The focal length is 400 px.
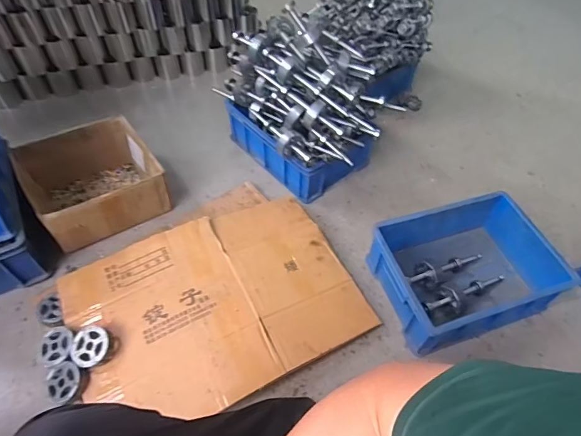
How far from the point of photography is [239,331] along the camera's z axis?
85.2 centimetres

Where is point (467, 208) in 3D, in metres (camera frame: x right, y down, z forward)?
(0.471, -0.024, 1.028)

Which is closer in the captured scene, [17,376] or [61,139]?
[17,376]

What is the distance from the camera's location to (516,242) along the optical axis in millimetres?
1020

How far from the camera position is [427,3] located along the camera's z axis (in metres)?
1.250

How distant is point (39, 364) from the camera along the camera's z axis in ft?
2.873

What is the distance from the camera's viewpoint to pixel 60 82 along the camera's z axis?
1.509 m

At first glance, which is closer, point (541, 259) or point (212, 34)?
point (541, 259)

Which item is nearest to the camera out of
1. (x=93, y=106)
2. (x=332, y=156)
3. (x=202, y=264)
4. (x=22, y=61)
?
(x=202, y=264)

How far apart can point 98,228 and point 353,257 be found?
668 millimetres

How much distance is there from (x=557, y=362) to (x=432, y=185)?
1.829 feet

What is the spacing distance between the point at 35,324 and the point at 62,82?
3.183ft

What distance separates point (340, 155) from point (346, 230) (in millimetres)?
216

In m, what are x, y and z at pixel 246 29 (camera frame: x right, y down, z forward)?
(-0.168, -0.736, 1.566)

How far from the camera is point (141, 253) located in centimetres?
98.1

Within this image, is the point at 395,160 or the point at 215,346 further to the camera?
the point at 395,160

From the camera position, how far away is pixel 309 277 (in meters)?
0.966

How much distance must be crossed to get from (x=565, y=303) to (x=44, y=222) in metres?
1.296

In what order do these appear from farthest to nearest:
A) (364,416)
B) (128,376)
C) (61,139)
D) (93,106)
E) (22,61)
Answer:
(93,106) > (22,61) > (61,139) > (128,376) > (364,416)

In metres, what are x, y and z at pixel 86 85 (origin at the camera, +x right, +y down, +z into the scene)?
(-0.759, -0.497, 1.544)

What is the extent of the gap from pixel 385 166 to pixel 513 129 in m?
0.510

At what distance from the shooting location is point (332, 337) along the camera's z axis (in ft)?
2.929

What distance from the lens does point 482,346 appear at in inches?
36.14
